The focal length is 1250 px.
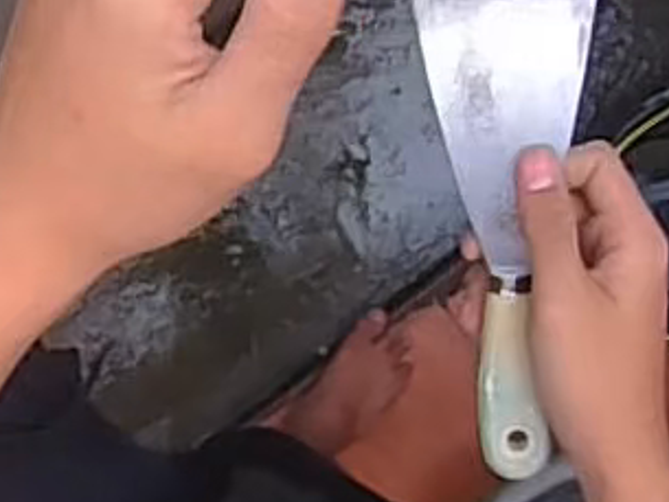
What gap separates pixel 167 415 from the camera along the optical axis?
159.3cm

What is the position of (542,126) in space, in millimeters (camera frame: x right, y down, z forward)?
(83, -50, 496)

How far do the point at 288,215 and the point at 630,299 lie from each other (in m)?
1.104

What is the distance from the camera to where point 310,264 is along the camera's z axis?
5.201 feet

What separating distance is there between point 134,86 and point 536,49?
0.786ft

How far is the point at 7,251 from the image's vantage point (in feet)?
1.057

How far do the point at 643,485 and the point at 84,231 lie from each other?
0.262 m

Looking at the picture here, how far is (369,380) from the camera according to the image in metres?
1.584

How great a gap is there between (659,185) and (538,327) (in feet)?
3.600

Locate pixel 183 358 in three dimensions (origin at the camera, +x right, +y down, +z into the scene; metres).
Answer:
(-0.190, 0.136, 1.581)

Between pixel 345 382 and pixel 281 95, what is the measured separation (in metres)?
1.307

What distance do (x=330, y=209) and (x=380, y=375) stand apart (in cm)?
22.1

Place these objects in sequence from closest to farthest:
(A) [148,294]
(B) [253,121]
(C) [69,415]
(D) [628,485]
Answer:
(B) [253,121], (D) [628,485], (C) [69,415], (A) [148,294]

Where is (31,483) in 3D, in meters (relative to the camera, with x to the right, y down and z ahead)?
(-0.154, 0.118, 0.640)

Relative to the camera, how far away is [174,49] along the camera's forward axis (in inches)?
11.33

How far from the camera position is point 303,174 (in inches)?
61.73

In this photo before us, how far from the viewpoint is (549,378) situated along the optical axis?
48.9 centimetres

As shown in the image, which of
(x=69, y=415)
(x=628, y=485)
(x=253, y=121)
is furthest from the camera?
(x=69, y=415)

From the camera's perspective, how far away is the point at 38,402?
25.31 inches

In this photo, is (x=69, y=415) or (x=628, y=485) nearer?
(x=628, y=485)

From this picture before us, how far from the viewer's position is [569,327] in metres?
0.483

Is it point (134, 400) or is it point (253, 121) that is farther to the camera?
point (134, 400)
